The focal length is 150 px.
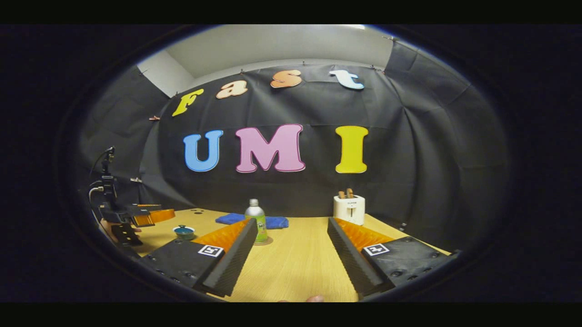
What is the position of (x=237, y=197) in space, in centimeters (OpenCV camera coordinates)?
(-28.8, 18.2, 70.3)

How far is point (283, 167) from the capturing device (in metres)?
0.676

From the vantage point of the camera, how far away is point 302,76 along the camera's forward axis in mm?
679

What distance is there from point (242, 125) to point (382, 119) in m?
0.762

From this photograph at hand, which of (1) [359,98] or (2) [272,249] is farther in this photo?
(1) [359,98]

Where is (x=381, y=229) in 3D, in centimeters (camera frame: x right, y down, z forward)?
(34.7, 27.2, 42.7)

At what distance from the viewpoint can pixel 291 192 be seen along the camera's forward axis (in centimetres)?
67.8

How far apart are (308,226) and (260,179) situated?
338 mm

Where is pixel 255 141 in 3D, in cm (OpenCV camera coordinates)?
(-17.8, -14.6, 68.7)

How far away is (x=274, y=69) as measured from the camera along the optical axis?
70.7 centimetres

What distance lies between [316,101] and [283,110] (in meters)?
0.181

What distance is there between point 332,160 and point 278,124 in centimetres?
33.0

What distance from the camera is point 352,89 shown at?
644mm

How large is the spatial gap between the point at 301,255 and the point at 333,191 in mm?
406

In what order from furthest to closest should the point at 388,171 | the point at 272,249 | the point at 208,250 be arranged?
the point at 388,171, the point at 272,249, the point at 208,250

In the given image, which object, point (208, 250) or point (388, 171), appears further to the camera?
point (388, 171)

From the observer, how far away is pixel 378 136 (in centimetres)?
62.7

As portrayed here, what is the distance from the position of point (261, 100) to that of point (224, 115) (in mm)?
236

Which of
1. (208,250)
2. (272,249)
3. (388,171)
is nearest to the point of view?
(208,250)

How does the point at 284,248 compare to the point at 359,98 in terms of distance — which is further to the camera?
the point at 359,98

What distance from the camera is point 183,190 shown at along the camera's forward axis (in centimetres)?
70.2

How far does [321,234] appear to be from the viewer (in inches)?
18.10

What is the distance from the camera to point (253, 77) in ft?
2.331
